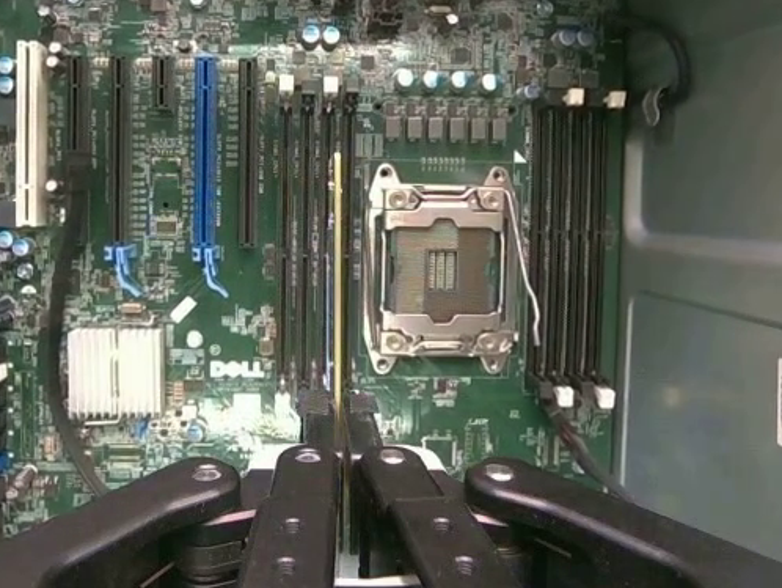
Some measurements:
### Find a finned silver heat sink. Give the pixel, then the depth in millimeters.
(115, 370), 297 millimeters

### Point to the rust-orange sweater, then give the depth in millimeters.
I don't see the rust-orange sweater anywhere in the frame.

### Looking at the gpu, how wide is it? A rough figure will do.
I'd need a view that shows the gpu, and this one doesn't.

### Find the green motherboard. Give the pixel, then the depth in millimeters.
(261, 356), 306 millimeters

